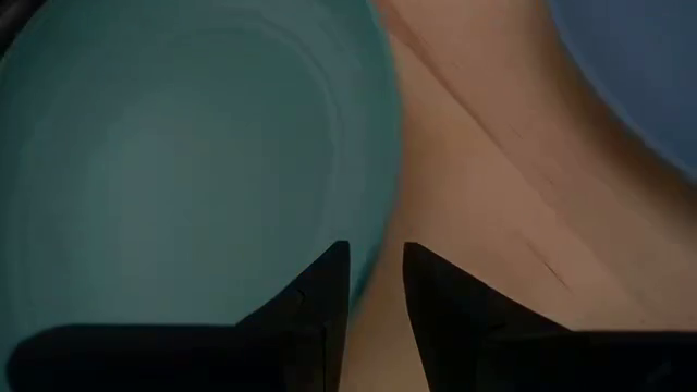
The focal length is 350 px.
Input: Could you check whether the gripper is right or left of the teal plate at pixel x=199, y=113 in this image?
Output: right
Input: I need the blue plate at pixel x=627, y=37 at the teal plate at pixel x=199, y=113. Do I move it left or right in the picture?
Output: left
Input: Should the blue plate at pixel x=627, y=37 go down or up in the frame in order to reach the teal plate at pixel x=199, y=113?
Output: down
